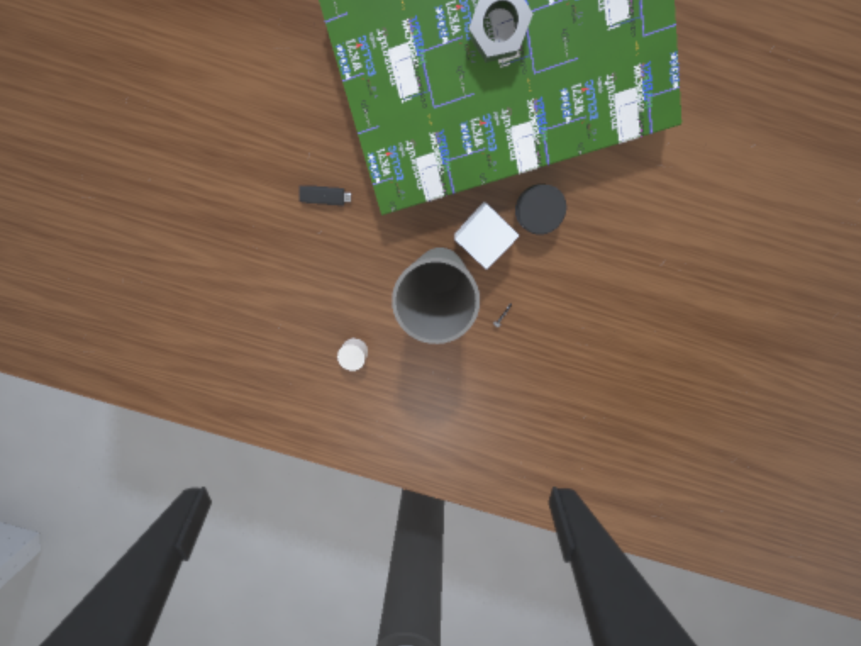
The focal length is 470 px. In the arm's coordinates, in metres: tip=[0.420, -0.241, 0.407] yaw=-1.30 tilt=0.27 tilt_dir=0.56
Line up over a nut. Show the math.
Nut: at (507, 4)
Where the gripper would land: (433, 260)
Gap right in the image ≈ 0.051 m
Gap up in the image ≈ 0.185 m
Image right, in the arm's axes = (cos(yaw), sin(yaw)) = (cos(-1.30), sin(-1.30)) = (0.267, -0.964)
Image up, in the arm's axes = (-sin(yaw), cos(yaw)) = (0.964, 0.267)
Move = gap right × image right + gap up × image up = 0.051 × (0.267, -0.964) + 0.185 × (0.964, 0.267) = (0.192, 0.000) m
Goal = tip + move = (0.420, -0.241) + (0.192, 0.000) = (0.612, -0.241) m
Distance to move = √(0.192² + 0.000²) = 0.192 m
Lined up to begin with (within 0.02 m)? 0.192 ≥ 0.02, so no
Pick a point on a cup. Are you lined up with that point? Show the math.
Cup: at (436, 297)
Where the gripper would land: (433, 260)
Gap right in the image ≈ 0.005 m
Gap up in the image ≈ -0.032 m
Image right, in the arm's axes = (cos(yaw), sin(yaw)) = (cos(-1.30), sin(-1.30)) = (0.267, -0.964)
Image up, in the arm's axes = (-sin(yaw), cos(yaw)) = (0.964, 0.267)
Move = gap right × image right + gap up × image up = 0.005 × (0.267, -0.964) + (-0.032) × (0.964, 0.267) = (-0.030, -0.013) m
Goal = tip + move = (0.420, -0.241) + (-0.030, -0.013) = (0.390, -0.254) m
Distance to move = √((-0.030)² + (-0.013)²) = 0.033 m
Lined up (within 0.02 m)? 0.033 ≥ 0.02, so no
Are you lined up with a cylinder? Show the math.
Cylinder: at (541, 209)
Where the gripper would land: (433, 260)
Gap right in the image ≈ 0.093 m
Gap up in the image ≈ 0.047 m
Image right, in the arm's axes = (cos(yaw), sin(yaw)) = (cos(-1.30), sin(-1.30)) = (0.267, -0.964)
Image up, in the arm's axes = (-sin(yaw), cos(yaw)) = (0.964, 0.267)
Move = gap right × image right + gap up × image up = 0.093 × (0.267, -0.964) + 0.047 × (0.964, 0.267) = (0.070, -0.077) m
Goal = tip + move = (0.420, -0.241) + (0.070, -0.077) = (0.490, -0.318) m
Distance to move = √(0.070² + (-0.077)²) = 0.104 m
Lined up (within 0.02 m)? 0.104 ≥ 0.02, so no
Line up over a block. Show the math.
Block: at (485, 234)
Where the gripper would land: (433, 260)
Gap right in the image ≈ 0.046 m
Gap up in the image ≈ 0.028 m
Image right, in the arm's axes = (cos(yaw), sin(yaw)) = (cos(-1.30), sin(-1.30)) = (0.267, -0.964)
Image up, in the arm's axes = (-sin(yaw), cos(yaw)) = (0.964, 0.267)
Move = gap right × image right + gap up × image up = 0.046 × (0.267, -0.964) + 0.028 × (0.964, 0.267) = (0.039, -0.037) m
Goal = tip + move = (0.420, -0.241) + (0.039, -0.037) = (0.459, -0.278) m
Distance to move = √(0.039² + (-0.037)²) = 0.054 m
Lined up to begin with (within 0.02 m)? 0.054 ≥ 0.02, so no
